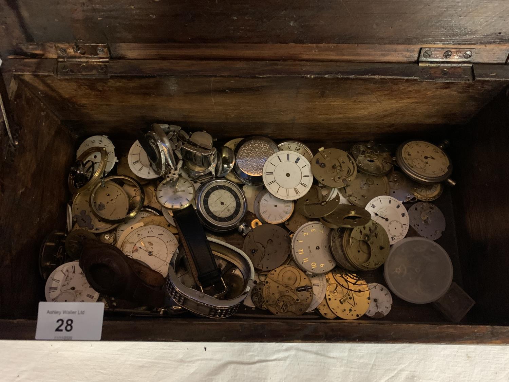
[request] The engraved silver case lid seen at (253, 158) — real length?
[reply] Approx. 4.5 cm
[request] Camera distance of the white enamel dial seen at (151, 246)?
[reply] Approx. 41.2 cm
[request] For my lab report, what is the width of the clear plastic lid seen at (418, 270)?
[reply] Approx. 5.8 cm
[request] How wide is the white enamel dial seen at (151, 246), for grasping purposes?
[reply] Approx. 4.3 cm
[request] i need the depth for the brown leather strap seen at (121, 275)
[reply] Approx. 36.5 cm
